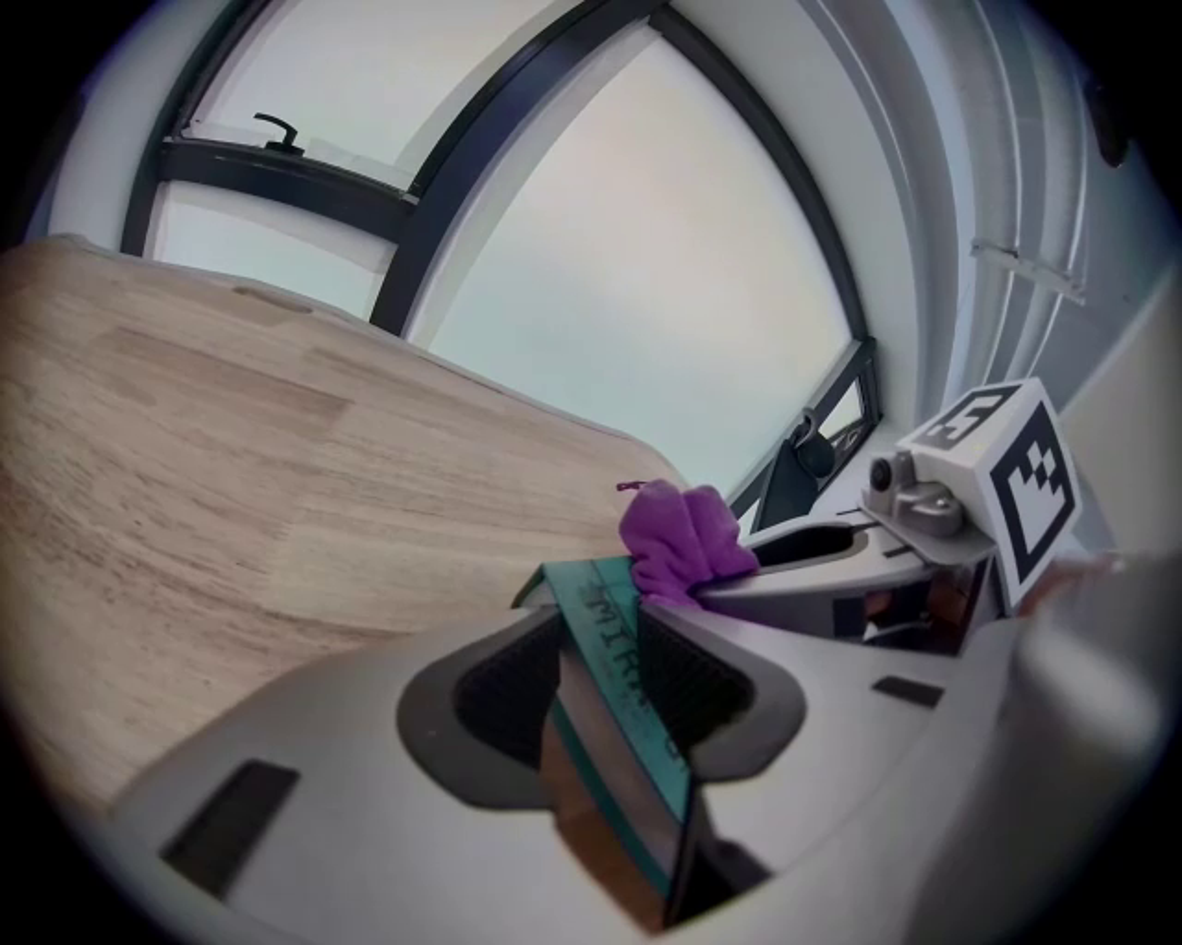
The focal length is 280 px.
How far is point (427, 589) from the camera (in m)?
0.107
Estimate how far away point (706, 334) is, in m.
0.816
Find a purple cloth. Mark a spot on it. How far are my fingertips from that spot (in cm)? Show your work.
Where the fingertips would meet: pixel (611, 601), depth ≈ 11.0 cm
Purple cloth: pixel (678, 536), depth ≈ 12.4 cm
Ahead = object depth - fingertip depth = 12.4 - 11.0 = 1.4 cm
Right of the fingertips ≈ 3.2 cm
Down from the fingertips ≈ -2.4 cm
Total distance = √(ahead² + right² + down²) = √(1.4² + 3.2² + (-2.4)²) = 4.2 cm
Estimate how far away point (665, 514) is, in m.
0.129
